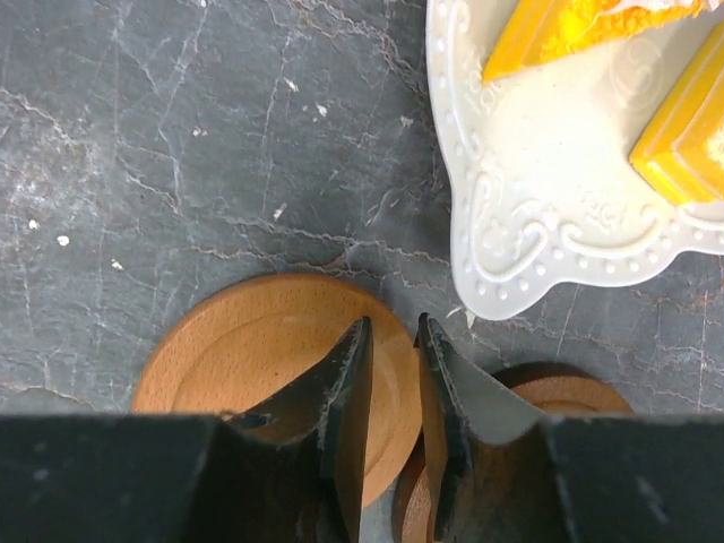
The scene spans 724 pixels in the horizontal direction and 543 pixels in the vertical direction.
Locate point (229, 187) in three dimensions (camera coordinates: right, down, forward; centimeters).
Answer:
(-3.7, -2.4, 14.1)

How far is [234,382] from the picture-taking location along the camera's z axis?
148mm

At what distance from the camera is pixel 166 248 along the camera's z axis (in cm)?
14.0

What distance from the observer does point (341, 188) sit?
15.0 centimetres

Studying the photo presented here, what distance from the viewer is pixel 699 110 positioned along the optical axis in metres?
0.148

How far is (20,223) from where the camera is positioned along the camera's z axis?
0.426 feet

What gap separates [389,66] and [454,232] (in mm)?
54

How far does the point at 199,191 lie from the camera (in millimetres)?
139

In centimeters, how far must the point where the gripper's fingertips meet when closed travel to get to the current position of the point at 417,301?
1.9

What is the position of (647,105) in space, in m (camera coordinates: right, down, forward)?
(0.103, -0.060, 0.168)

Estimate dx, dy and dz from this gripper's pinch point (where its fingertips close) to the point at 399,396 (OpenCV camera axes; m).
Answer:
(0.003, 0.025, 0.017)

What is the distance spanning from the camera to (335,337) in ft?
0.506

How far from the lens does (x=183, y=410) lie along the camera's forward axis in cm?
14.6

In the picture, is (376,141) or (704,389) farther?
(704,389)

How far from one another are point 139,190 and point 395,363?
3.62 inches

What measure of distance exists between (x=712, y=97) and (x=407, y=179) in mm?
101

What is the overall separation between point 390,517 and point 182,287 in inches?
4.42

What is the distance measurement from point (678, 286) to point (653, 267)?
0.049 metres

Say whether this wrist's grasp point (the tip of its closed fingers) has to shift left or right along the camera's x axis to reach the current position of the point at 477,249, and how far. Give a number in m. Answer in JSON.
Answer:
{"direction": "right", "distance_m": 0.024}

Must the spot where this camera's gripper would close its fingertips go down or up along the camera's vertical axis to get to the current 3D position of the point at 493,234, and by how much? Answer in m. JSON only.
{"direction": "up", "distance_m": 0.029}

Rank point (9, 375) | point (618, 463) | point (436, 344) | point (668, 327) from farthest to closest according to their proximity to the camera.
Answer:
point (668, 327) > point (9, 375) > point (436, 344) > point (618, 463)

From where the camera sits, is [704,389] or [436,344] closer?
[436,344]

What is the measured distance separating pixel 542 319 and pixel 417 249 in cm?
5.9

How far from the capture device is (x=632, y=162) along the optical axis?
0.167m

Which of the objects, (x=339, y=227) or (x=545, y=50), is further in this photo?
(x=339, y=227)

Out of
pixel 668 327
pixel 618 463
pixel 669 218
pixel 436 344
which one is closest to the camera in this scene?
pixel 618 463

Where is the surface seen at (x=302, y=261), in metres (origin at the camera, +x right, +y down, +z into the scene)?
(-0.018, -0.003, 0.151)
